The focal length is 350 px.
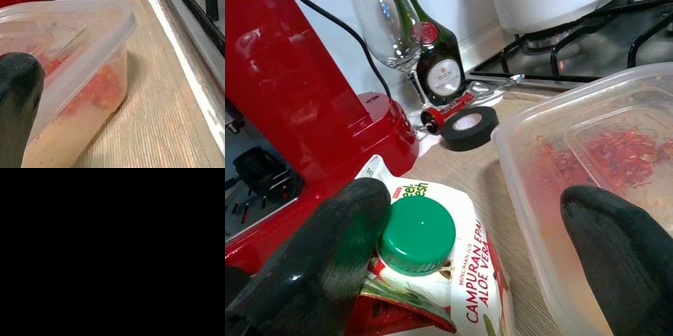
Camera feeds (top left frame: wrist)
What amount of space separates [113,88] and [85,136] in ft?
0.114

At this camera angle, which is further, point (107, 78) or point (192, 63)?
point (192, 63)

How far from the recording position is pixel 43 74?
10.2 centimetres

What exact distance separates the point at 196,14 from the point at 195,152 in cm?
14.8

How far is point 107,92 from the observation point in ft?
0.660

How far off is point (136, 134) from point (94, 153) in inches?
0.99

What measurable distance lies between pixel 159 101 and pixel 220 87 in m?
0.038

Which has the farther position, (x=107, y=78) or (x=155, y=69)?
(x=155, y=69)

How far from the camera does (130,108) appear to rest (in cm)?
21.6

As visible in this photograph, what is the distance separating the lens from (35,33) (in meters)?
0.240

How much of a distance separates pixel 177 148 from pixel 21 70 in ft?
0.374

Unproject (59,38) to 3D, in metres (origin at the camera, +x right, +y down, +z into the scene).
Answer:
(-0.035, -0.030, 0.226)

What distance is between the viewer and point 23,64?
0.091 meters

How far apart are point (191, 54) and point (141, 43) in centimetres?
4.8

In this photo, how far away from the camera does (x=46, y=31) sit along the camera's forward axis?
0.773 feet

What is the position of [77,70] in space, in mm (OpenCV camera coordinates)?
(-17, -7, 167)

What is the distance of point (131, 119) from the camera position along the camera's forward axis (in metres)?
0.208

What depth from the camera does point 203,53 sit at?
237 millimetres

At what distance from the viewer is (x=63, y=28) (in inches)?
9.01

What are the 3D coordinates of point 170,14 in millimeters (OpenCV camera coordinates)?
(55, -66, 323)
